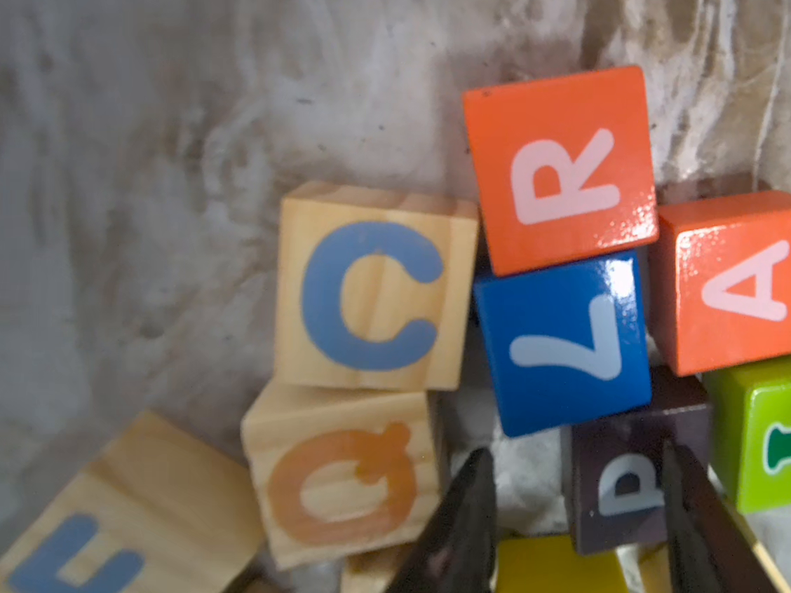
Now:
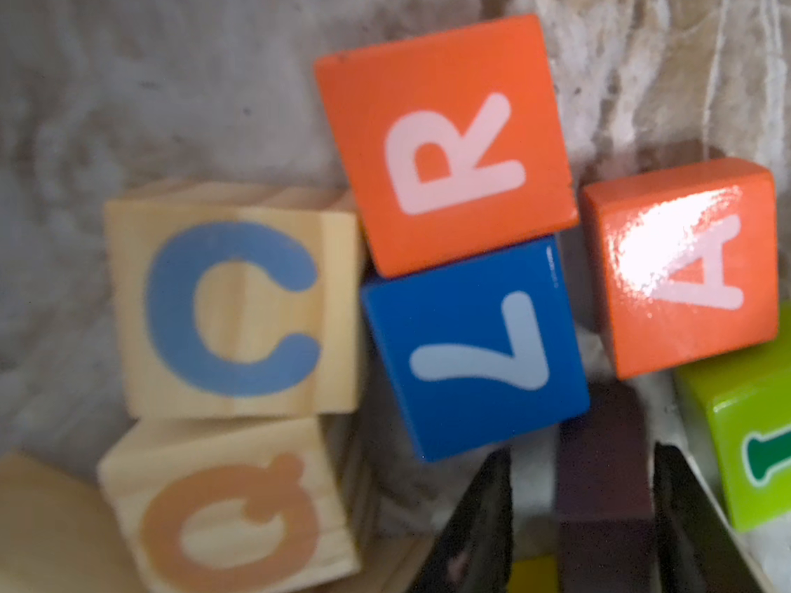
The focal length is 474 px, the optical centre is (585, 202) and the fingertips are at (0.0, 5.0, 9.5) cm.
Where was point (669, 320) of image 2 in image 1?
[723, 327]
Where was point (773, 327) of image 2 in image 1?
out of view
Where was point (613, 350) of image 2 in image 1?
[674, 350]
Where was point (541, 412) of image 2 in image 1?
[609, 401]
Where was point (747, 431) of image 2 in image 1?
[772, 421]
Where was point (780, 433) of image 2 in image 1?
out of view
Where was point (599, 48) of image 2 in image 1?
[674, 91]
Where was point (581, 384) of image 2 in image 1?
[646, 378]
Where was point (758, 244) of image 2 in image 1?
out of view
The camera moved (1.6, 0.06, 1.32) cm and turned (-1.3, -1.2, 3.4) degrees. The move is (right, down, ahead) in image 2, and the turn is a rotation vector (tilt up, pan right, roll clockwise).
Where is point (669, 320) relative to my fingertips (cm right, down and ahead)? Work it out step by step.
Same point in image 1: (723, 327)
Lens distortion: small
Without the rotation = (723, 327) rotated by (1.3, 1.2, -3.4) degrees = (740, 308)
Disparity in x = 740 - 669 = 71 px
Pixels from centre = 740 - 585 = 155 px
Depth = (focal length * move right - pixels from centre * move ahead) / disparity = (474 * 1.6 - 155 * 1.32) / 71 = (758.4 - 204.6) / 71 = 553.8 / 71 = 7.8 cm
Right of the camera = (x - centre x) * depth / focal length = (669 - 585) * 7.8 / 474 = 1.4 cm
Down from the camera = (y - centre y) * depth / focal length = (320 - 202) * 7.8 / 474 = 1.9 cm
From the fingertips = (right, down, depth) - fingertips = (1.4, 1.9, 7.8) - (0.0, 5.0, 9.5) = (1.4, -3.1, -1.7) cm
Is that point where the fingertips would close? no
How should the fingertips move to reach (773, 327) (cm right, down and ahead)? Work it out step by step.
Same point in image 1: out of view, so can't triangulate
Depth by eye ≈ 8.3 cm
Right of the camera = (x - centre x) * depth / focal length = (773 - 585) * 8.3 / 474 = 3.3 cm
Down from the camera = (y - centre y) * depth / focal length = (327 - 202) * 8.3 / 474 = 2.2 cm
From the fingertips = (right, down, depth) - fingertips = (3.3, 2.2, 8.3) - (0.0, 5.0, 9.5) = (3.3, -2.8, -1.2) cm
Is that point where the fingertips would close? no
